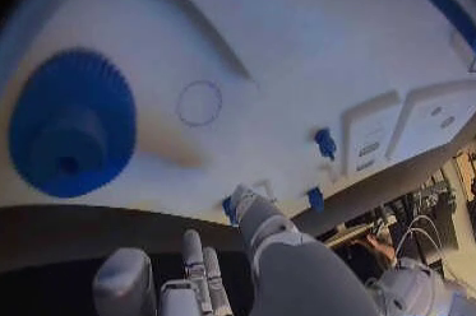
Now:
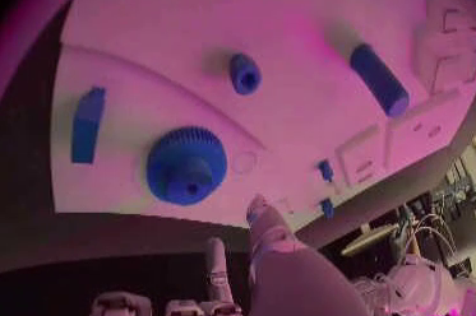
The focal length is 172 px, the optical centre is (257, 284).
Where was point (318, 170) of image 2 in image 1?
[315, 142]
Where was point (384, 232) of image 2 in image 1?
[359, 231]
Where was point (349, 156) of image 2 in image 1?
[356, 128]
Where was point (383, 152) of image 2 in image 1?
[393, 134]
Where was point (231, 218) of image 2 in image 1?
[192, 205]
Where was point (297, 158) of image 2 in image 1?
[292, 116]
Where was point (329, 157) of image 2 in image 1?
[332, 125]
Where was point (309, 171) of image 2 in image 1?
[305, 141]
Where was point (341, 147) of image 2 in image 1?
[349, 112]
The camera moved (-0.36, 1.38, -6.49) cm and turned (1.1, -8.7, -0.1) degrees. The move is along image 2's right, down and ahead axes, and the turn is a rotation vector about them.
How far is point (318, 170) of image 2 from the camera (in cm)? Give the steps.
Same point in image 1: (315, 142)
Lens distortion: too large to triangulate
Depth ~ 18.8 cm
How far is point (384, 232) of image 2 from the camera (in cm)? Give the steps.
Same point in image 1: (359, 231)
Lens distortion: too large to triangulate
Depth ~ 129.5 cm
